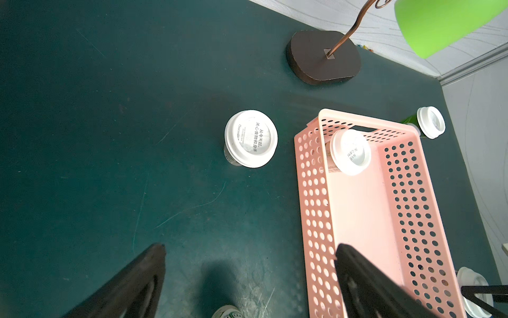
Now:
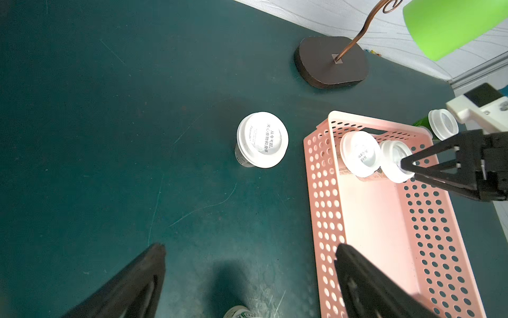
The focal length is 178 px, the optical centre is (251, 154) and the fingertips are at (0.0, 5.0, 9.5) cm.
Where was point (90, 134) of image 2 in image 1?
[67, 132]
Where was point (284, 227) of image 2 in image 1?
[273, 225]
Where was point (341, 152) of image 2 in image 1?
[331, 150]
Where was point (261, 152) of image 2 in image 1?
[250, 152]
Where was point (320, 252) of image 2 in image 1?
[309, 250]
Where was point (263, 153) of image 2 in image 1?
[252, 152]
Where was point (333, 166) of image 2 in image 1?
[322, 165]
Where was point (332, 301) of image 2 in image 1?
[320, 297]
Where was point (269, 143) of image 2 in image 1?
[258, 142]
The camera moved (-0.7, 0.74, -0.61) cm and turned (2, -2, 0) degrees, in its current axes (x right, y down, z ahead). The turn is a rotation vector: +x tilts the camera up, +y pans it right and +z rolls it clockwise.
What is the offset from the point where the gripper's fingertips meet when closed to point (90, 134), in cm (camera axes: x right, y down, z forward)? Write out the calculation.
In image 1: (67, 132)
Lens distortion: small
Corrected for the turn = (67, 132) rotated by (-2, 2, 0) degrees = (80, 139)
Disparity in x = 80 − 90 = -10 px
Pixels from centre = 80 − 251 = -171 px
Depth = (focal length × move right − pixels from centre × move ahead) / disparity = (178 × (-0.7) − (-171) × (-0.61)) / (-10) = (-124.6 − 104.31) / (-10) = -228.91 / (-10) = 22.9 cm
Right of the camera ≈ -20.8 cm
Down from the camera ≈ -2.4 cm
Offset = (right, down, depth) − fingertips = (-20.8, -2.4, 22.9) − (0.0, 5.0, 9.5) = (-20.8, -7.4, 13.4) cm
Between the fingers? no
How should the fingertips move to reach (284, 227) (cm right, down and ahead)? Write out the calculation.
In image 1: (273, 225)
Lens distortion: small
Corrected for the turn = (273, 225) rotated by (-2, 2, 0) degrees = (280, 233)
Disparity in y = 233 − 227 = 6 px, too small to triangulate
Depth ≈ 29.1 cm
Right of the camera ≈ 5.3 cm
Down from the camera ≈ 11.2 cm
Offset = (right, down, depth) − fingertips = (5.3, 11.2, 29.1) − (0.0, 5.0, 9.5) = (5.3, 6.2, 19.6) cm
Between the fingers? no
